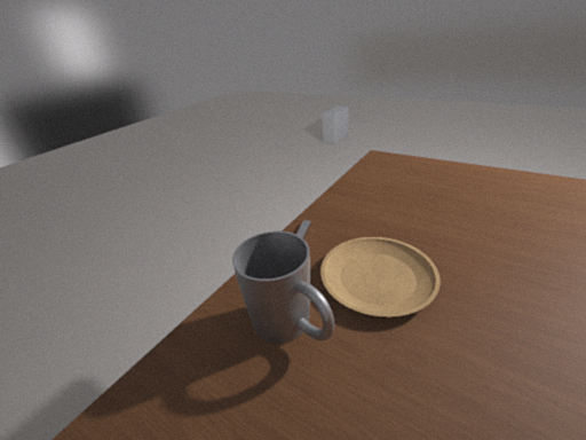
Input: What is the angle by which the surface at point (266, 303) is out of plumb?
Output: 3 degrees.
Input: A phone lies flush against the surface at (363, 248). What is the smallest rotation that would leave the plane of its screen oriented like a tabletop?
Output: 24 degrees.
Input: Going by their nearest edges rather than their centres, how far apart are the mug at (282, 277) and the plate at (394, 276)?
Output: 0.027 m.
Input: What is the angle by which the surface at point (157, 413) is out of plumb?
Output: 90 degrees.
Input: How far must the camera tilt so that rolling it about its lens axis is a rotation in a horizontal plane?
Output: 57 degrees.
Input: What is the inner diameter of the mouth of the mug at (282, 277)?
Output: 0.066 m.
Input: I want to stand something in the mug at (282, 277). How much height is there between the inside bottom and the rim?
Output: 0.087 m.
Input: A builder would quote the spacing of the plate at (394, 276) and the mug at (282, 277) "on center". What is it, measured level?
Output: 0.123 m.
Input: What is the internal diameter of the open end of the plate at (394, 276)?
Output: 0.124 m.
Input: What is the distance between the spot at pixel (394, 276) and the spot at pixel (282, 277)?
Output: 0.170 m.
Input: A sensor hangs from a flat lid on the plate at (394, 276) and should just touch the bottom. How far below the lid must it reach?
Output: 0.010 m.
